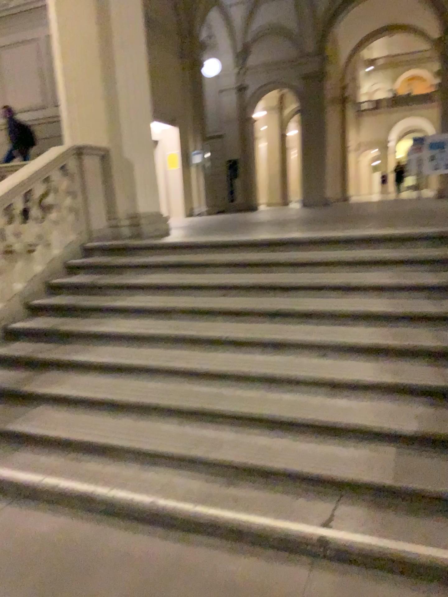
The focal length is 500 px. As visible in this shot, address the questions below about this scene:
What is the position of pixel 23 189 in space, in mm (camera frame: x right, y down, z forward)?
(-1835, -948, 4551)

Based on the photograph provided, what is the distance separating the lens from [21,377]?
359cm

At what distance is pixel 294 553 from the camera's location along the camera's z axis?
235cm

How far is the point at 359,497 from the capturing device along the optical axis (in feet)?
8.13

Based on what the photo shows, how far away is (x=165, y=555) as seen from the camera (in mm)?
2387

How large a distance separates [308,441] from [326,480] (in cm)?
23

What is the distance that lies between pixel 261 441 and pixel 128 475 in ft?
2.61

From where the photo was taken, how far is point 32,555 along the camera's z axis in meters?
2.44

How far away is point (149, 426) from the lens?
3031 millimetres

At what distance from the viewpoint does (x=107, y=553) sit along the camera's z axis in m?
2.43

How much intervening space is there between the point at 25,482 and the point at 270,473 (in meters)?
1.45

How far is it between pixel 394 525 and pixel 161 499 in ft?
3.86

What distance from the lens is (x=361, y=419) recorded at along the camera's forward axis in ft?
9.09

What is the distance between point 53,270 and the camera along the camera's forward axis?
493cm

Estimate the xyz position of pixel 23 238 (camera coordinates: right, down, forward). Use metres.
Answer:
(-1.85, -0.50, 4.59)

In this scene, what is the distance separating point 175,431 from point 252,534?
0.77 m

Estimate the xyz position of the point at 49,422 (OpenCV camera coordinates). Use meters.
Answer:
(-1.14, 0.86, 3.26)
